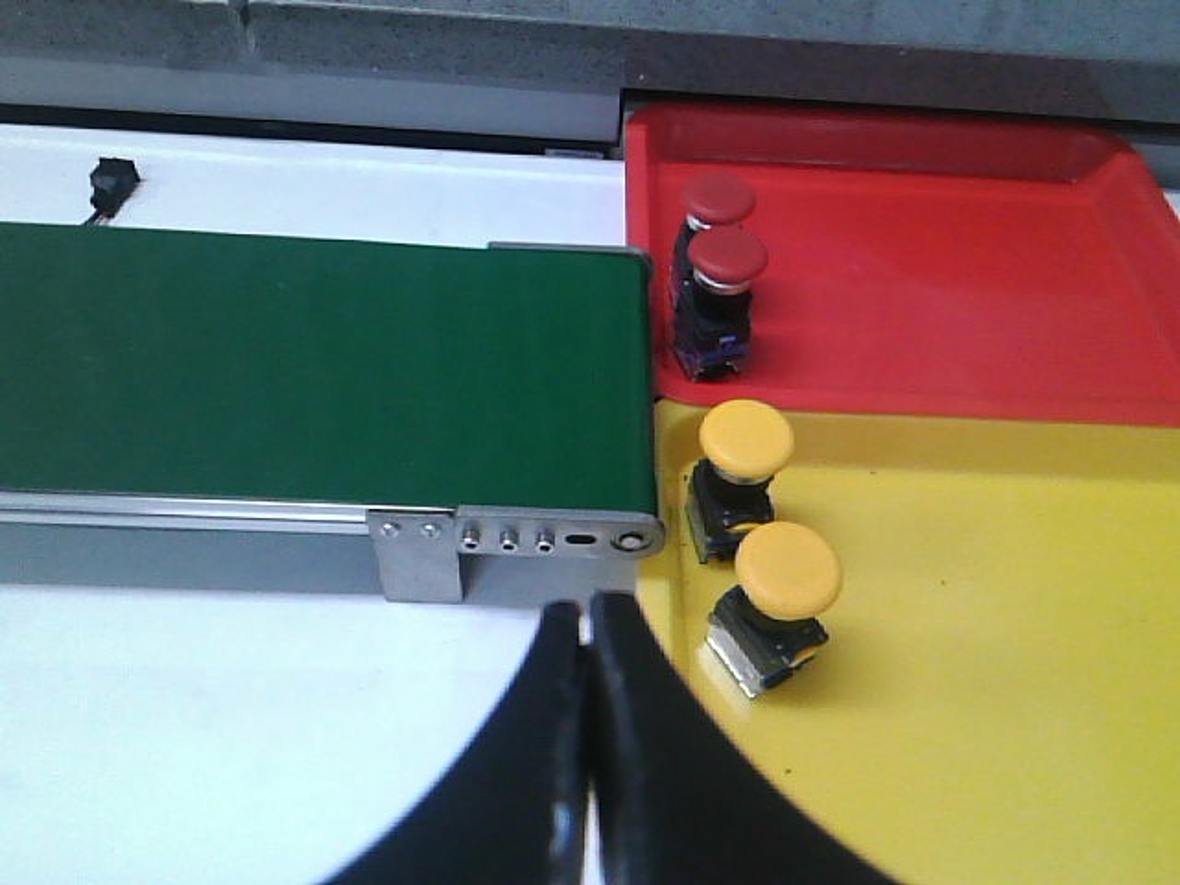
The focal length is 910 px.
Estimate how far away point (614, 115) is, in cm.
57.9
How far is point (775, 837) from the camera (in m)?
0.065
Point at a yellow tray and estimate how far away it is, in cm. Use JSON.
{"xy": [981, 727], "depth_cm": 36.4}
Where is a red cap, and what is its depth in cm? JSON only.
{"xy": [714, 198], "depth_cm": 44.8}
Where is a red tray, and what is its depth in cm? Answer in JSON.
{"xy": [981, 268], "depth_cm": 53.8}
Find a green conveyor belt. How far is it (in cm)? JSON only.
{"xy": [177, 364], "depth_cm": 37.8}
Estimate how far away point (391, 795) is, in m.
0.343
